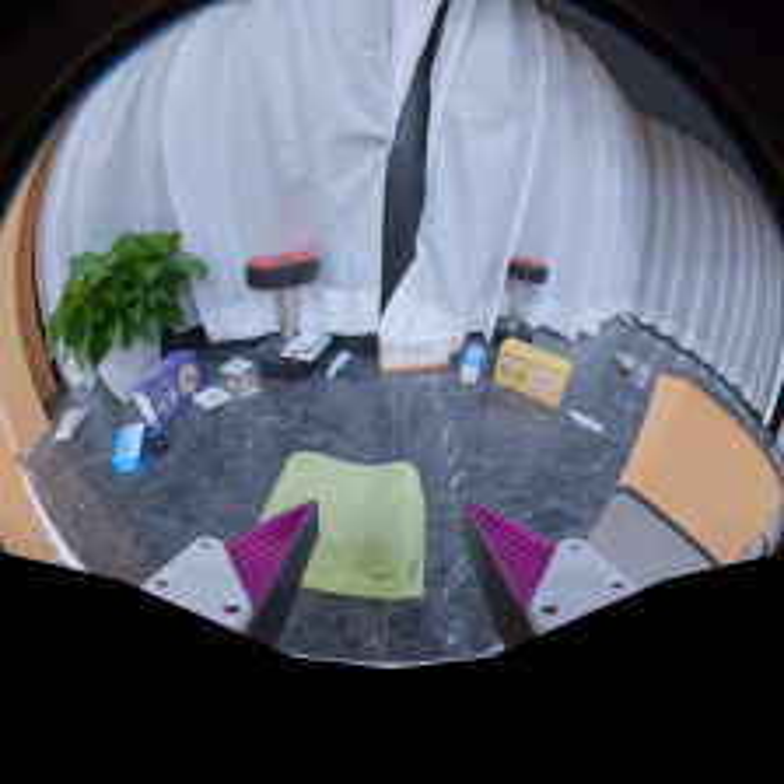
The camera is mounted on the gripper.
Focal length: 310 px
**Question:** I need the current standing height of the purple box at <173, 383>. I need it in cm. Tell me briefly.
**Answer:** It stands 9.5cm high.

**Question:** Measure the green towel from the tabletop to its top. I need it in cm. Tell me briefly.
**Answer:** It's 4.3cm tall.

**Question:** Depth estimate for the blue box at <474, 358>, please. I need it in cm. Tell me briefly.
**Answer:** About 70.9cm from the camera.

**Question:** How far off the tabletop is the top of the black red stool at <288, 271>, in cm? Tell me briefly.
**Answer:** It reaches 26.2cm.

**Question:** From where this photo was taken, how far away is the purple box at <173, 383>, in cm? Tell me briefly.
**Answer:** It's roughly 51.2cm from the lens.

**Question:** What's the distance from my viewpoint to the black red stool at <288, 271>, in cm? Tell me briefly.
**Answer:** Its depth is about 53.5cm.

